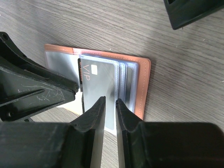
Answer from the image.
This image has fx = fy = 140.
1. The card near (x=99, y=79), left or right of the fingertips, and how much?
1.2 cm left, roughly.
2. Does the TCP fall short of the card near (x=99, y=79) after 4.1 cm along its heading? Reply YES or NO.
NO
